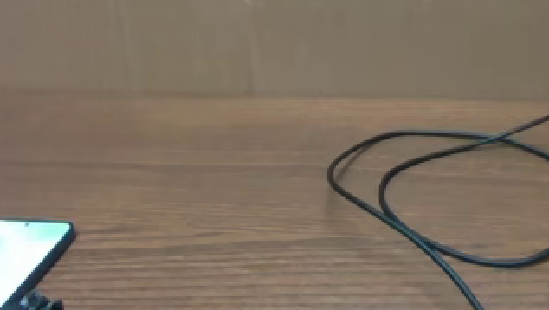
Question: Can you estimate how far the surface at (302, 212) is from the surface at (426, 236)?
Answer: Around 99 millimeters, point to point.

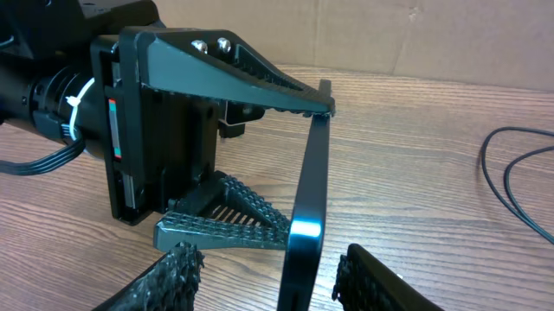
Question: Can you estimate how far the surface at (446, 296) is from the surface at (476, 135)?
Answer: Around 252 millimeters, point to point.

